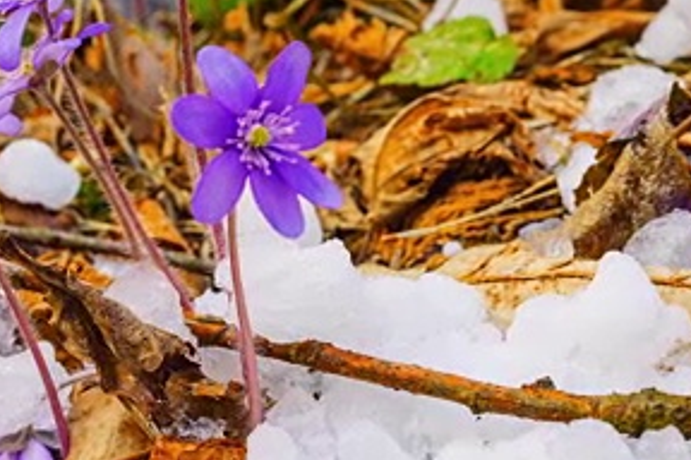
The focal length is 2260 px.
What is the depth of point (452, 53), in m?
0.437
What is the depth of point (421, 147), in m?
0.408
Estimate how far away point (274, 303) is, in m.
0.335
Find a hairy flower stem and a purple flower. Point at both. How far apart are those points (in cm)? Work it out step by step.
Hairy flower stem: pixel (195, 168), depth ≈ 35.7 cm
Purple flower: pixel (255, 137), depth ≈ 31.2 cm
Difference in the image plane ≈ 1.3 cm
Depth difference = 35.7 - 31.2 = 4.5 cm
Straight-line distance = √(difference in the image plane² + depth difference²) = √(1.3² + 4.5²) = 4.7 cm
